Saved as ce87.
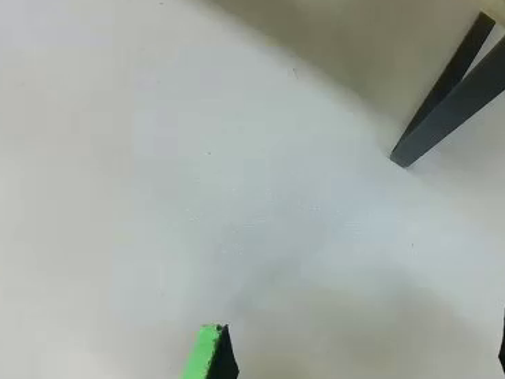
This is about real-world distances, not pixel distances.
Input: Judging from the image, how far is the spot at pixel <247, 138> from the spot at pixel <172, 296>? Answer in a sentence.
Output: Measured in 3D, the distance from the spot at pixel <247, 138> to the spot at pixel <172, 296> is 0.083 meters.
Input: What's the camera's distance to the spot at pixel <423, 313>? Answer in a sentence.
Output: The camera sees the spot at pixel <423, 313> at a depth of 0.220 meters.
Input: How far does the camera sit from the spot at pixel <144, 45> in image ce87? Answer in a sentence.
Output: The estimated depth of the spot at pixel <144, 45> in image ce87 from the camera is 0.250 meters.
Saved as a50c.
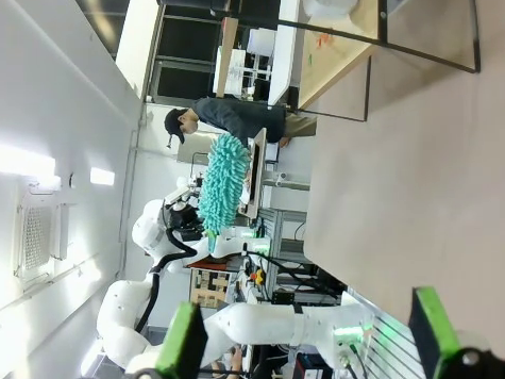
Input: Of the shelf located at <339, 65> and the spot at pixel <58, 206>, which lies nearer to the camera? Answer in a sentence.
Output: Of the shelf located at <339, 65> and the spot at pixel <58, 206>, nearest the camera position is the shelf located at <339, 65>.
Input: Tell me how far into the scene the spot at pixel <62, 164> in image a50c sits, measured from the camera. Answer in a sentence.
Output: In camera coordinates, the spot at pixel <62, 164> in image a50c has a depth of 3.278 meters.
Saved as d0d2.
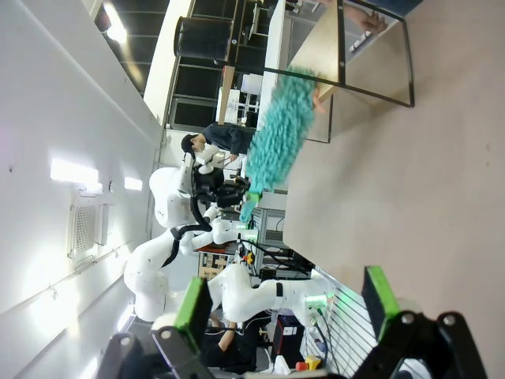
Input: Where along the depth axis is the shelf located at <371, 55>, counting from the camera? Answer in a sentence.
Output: The z-distance from the camera to the shelf located at <371, 55> is 0.590 meters.
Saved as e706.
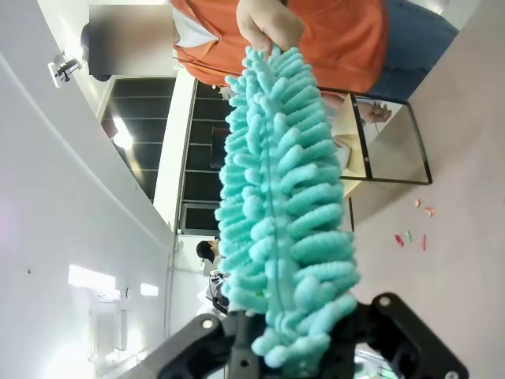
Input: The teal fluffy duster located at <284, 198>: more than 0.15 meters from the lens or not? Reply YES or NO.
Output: NO
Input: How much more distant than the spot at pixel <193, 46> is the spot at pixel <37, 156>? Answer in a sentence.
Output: How much farther the spot at pixel <37, 156> is than the spot at pixel <193, 46> from the camera: 0.978 meters.
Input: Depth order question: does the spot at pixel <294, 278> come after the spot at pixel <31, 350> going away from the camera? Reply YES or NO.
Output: NO
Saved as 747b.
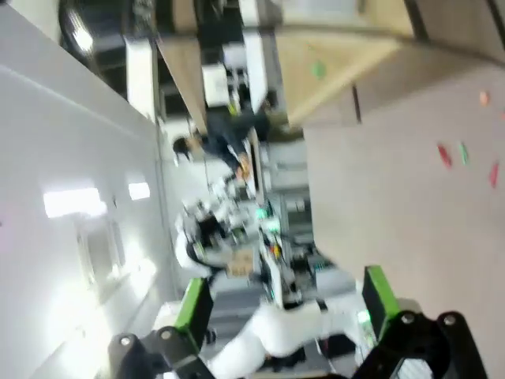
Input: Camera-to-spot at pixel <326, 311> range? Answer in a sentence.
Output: The distance from the camera to the spot at pixel <326, 311> is 0.784 meters.
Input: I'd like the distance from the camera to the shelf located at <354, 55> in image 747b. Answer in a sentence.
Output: Relative to the camera, the shelf located at <354, 55> in image 747b sits at a depth of 0.241 meters.
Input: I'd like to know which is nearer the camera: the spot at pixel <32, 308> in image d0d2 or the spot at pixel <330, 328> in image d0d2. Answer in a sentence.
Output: Between the spot at pixel <32, 308> in image d0d2 and the spot at pixel <330, 328> in image d0d2, the one closer to the camera is the spot at pixel <330, 328> in image d0d2.
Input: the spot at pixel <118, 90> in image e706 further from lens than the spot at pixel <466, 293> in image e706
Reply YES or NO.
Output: YES
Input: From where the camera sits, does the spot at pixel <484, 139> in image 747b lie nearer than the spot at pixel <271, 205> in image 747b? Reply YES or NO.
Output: YES
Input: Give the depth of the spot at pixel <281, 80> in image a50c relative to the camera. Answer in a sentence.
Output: The distance from the camera to the spot at pixel <281, 80> in image a50c is 2.125 meters.
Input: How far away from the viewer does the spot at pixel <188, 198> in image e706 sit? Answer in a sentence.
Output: As far as I can tell, the spot at pixel <188, 198> in image e706 is 6.238 meters from the camera.
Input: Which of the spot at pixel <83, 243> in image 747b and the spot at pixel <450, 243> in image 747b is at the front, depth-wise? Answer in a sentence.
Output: Comparing the spot at pixel <83, 243> in image 747b with the spot at pixel <450, 243> in image 747b, the nearer to the camera is the spot at pixel <450, 243> in image 747b.
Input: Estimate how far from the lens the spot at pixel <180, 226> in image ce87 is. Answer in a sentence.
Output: Seen from the camera, the spot at pixel <180, 226> in image ce87 lies at a depth of 0.236 meters.
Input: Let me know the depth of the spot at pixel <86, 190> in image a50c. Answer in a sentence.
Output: The camera is separated from the spot at pixel <86, 190> in image a50c by 4.004 meters.
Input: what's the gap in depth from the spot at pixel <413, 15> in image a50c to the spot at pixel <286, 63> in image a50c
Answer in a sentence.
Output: The extra depth of the spot at pixel <286, 63> in image a50c over the spot at pixel <413, 15> in image a50c is 1.371 meters.
